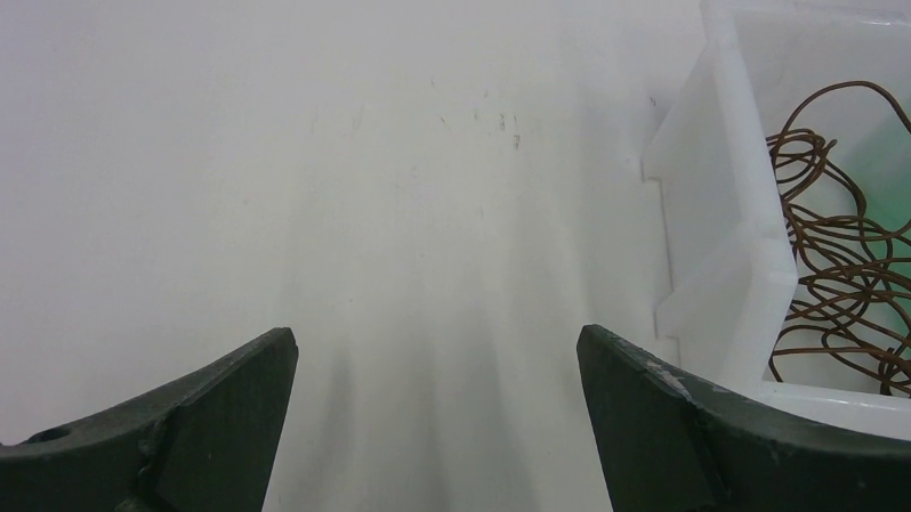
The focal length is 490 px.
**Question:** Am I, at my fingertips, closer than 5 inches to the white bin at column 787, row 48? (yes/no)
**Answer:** No

